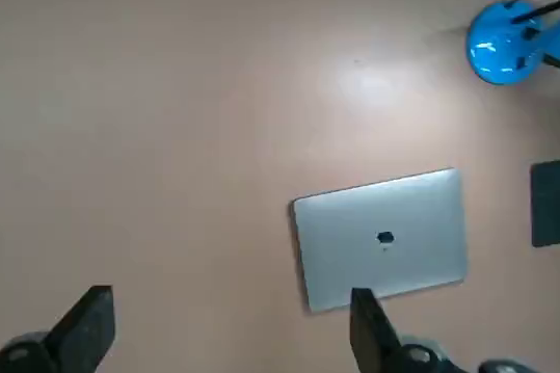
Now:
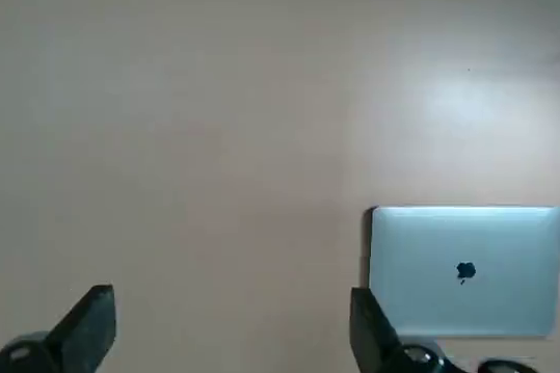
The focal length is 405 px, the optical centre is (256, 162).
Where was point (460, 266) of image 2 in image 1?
[380, 236]
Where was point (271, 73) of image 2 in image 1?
[177, 99]
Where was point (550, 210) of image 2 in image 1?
[446, 172]
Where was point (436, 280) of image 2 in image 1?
[361, 252]
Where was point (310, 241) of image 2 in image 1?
[243, 241]
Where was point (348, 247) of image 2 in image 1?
[279, 239]
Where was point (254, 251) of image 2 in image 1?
[195, 260]
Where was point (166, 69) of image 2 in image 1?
[79, 113]
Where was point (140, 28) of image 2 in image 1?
[45, 80]
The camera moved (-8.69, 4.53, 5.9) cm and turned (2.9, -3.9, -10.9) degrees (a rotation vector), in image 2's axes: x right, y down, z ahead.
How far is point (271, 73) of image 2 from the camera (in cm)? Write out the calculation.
Match in image 1: (177, 99)
Lens distortion: small
Without the rotation = (177, 99) rotated by (-2.9, 3.9, 10.9) degrees = (217, 109)
Disparity in x = 217 - 271 = -54 px
Pixels from centre = 217 - 256 = -39 px
Depth = (focal length * move right - pixels from centre * move ahead) / disparity = (405 * (-8.69) - (-39) * 5.9) / (-54) = (-3519.45 - (-230.1)) / (-54) = -3289.35 / (-54) = 60.9 cm
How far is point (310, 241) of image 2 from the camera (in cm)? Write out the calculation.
Match in image 1: (243, 241)
Lens distortion: small
Without the rotation = (243, 241) rotated by (-2.9, 3.9, 10.9) degrees = (254, 261)
Disparity in x = 254 - 310 = -56 px
Pixels from centre = 254 - 256 = -2 px
Depth = (focal length * move right - pixels from centre * move ahead) / disparity = (405 * (-8.69) - (-2) * 5.9) / (-56) = (-3519.45 - (-11.8)) / (-56) = -3507.65 / (-56) = 62.6 cm
